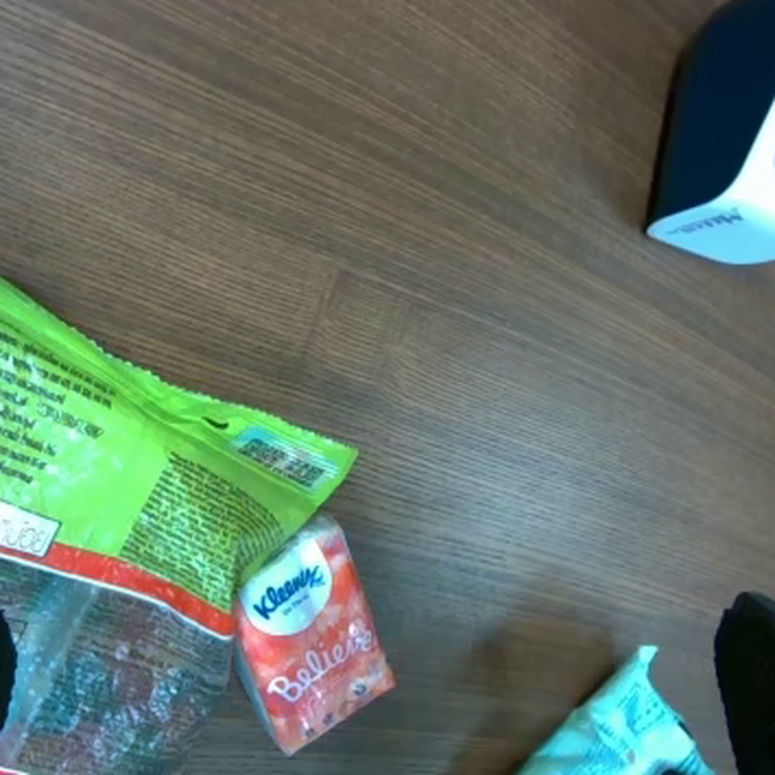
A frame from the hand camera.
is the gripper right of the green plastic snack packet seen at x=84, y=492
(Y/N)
Y

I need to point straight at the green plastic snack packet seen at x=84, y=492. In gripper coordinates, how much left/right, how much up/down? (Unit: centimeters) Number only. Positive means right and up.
(-8.3, -4.8)

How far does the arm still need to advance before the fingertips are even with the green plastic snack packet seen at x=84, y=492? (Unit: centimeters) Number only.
10.2

